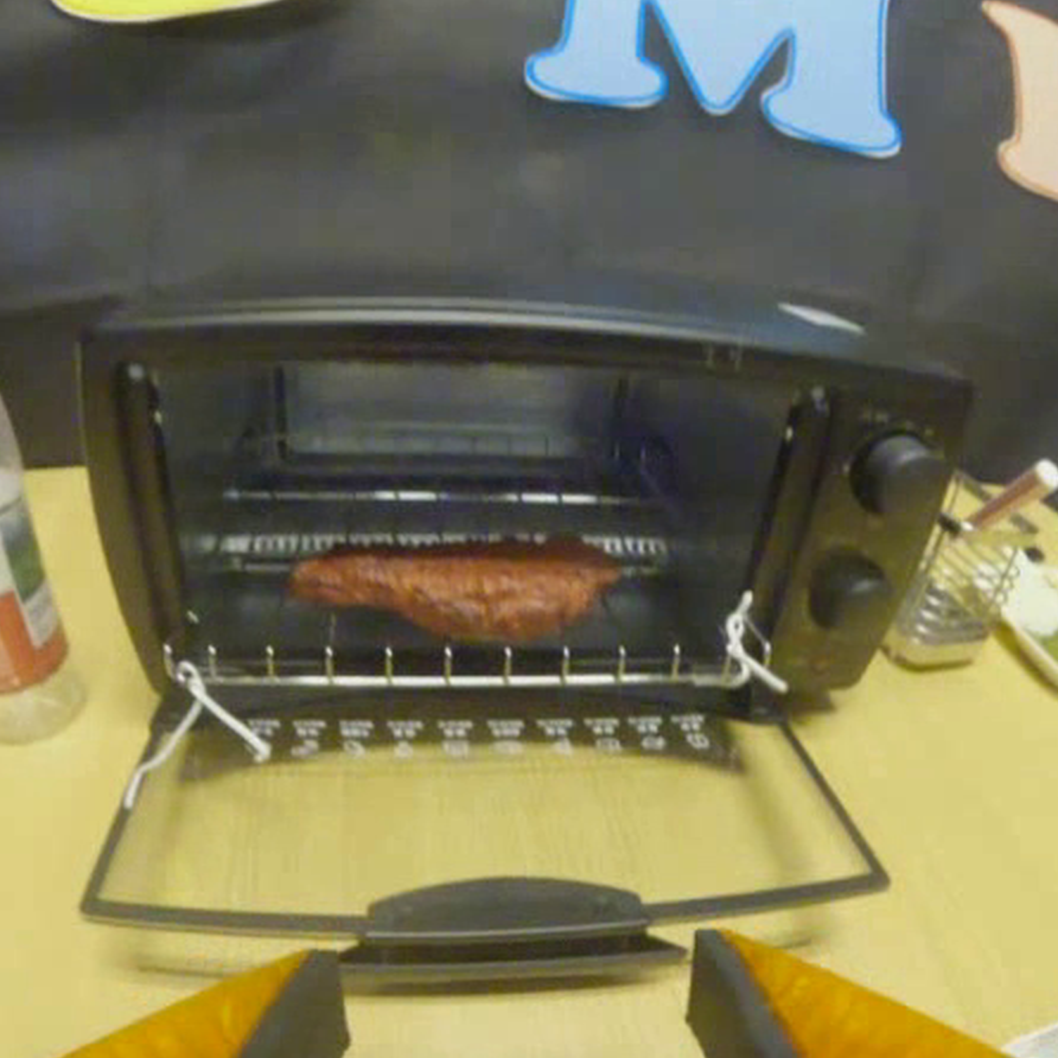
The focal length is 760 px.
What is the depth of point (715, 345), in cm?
25.4
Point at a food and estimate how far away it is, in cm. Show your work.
Pixel: (494, 591)
Opposite edges: (305, 600), (608, 586)
Size in pixels = sqrt((608 - 305)^2 + (600 - 586)^2) = 303 px
Physical size: about 13.1 cm
Distance = focal length * physical size / size in pixels = 760 * 13.1 / 303 = 32.9 cm
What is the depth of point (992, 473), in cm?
72.6
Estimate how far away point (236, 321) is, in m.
0.236
